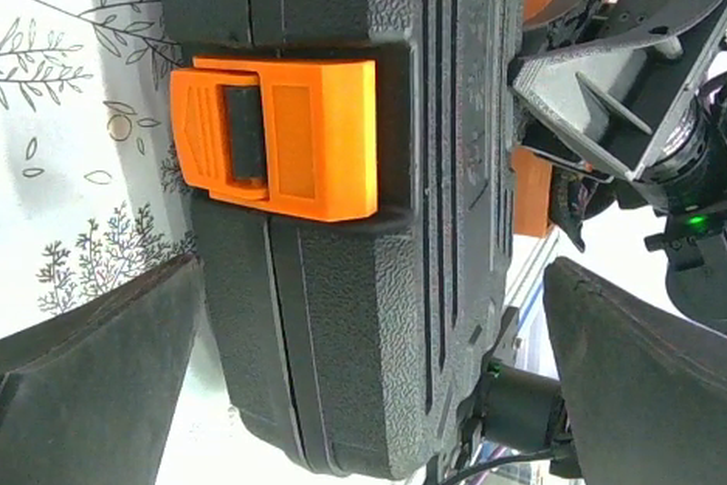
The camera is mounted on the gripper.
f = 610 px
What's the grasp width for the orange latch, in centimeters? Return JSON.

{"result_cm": 3.7}

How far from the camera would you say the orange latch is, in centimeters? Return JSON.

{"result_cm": 14.1}

